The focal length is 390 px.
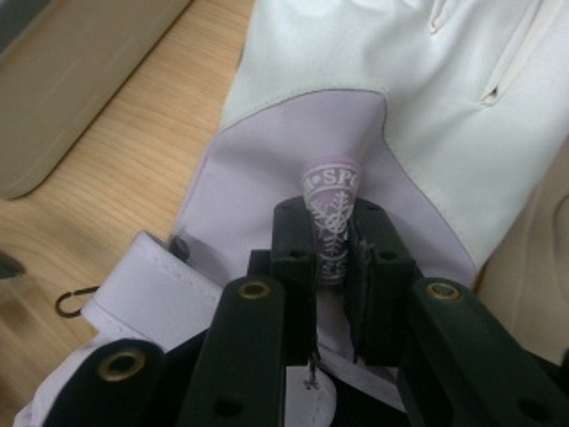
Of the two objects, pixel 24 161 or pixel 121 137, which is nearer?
pixel 24 161

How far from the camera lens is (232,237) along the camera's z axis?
115 mm

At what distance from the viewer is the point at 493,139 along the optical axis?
0.367 feet

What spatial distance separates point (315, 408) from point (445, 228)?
0.204 ft

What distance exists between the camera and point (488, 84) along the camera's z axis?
0.111m

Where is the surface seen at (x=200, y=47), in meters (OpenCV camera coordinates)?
(-0.058, -0.115, 0.267)

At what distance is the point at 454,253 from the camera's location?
0.112 meters

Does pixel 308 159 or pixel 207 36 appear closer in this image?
pixel 308 159

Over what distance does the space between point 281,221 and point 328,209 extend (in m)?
0.012

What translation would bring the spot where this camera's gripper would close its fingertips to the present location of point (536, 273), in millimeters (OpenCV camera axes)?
(106, 21, 64)

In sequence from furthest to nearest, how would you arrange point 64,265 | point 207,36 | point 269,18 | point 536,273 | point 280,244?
point 207,36 > point 64,265 > point 536,273 > point 269,18 > point 280,244

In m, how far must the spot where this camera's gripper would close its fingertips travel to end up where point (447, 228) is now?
0.038

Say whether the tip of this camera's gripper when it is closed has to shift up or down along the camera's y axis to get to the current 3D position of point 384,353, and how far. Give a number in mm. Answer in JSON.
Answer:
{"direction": "down", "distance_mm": 23}

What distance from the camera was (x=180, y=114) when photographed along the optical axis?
247 mm

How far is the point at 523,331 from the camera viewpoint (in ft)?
0.551

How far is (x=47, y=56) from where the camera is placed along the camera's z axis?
207 millimetres

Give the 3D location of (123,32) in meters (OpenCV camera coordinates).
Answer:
(-0.102, -0.115, 0.244)

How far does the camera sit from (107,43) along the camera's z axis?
0.237 m

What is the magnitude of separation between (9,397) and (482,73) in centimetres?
25.6

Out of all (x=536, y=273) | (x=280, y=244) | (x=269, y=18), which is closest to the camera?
(x=280, y=244)

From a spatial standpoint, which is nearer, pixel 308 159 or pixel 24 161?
pixel 308 159

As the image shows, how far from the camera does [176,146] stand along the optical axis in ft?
0.782

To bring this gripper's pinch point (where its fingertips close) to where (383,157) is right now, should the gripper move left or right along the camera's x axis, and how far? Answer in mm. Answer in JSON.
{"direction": "right", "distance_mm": 18}

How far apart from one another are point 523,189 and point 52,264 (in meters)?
0.235

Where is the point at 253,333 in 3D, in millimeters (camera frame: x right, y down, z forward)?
(-5, 18, 58)

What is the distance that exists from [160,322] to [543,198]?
0.187 metres
